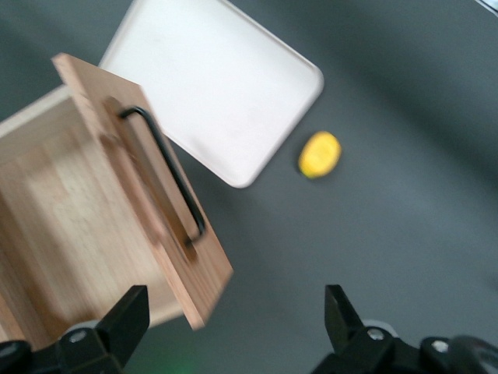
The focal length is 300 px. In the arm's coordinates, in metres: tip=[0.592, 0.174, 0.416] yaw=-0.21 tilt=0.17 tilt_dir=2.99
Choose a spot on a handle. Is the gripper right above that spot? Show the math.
Handle: pixel (156, 132)
Spot straight below the gripper: (286, 184)
Error right in the image ≈ -0.101 m
Error up in the image ≈ 0.087 m
Image right, in the arm's axes = (cos(yaw), sin(yaw)) = (cos(-0.21), sin(-0.21)) = (0.978, -0.208)
Image up, in the arm's axes = (-sin(yaw), cos(yaw)) = (0.208, 0.978)
Move = error right × image right + error up × image up = -0.101 × (0.978, -0.208) + 0.087 × (0.208, 0.978) = (-0.081, 0.106) m
New position = tip + move = (0.592, 0.174) + (-0.081, 0.106) = (0.511, 0.280) m
Length of the move = √((-0.081)² + 0.106²) = 0.133 m
Lined up (within 0.02 m)? 0.133 ≥ 0.02, so no
